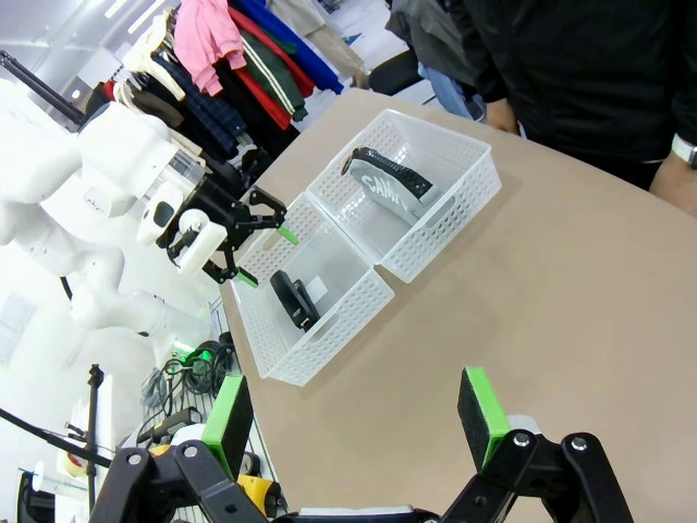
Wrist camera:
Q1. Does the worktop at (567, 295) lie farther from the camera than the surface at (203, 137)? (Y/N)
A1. N

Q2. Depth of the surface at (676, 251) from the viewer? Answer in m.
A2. 0.314 meters

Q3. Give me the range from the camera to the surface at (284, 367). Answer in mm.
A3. 513 millimeters

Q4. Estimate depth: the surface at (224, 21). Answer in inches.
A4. 57.6 inches

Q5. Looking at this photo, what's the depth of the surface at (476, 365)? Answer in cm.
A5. 41.1 centimeters

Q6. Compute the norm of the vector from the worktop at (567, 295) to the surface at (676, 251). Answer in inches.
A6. 5.4 inches

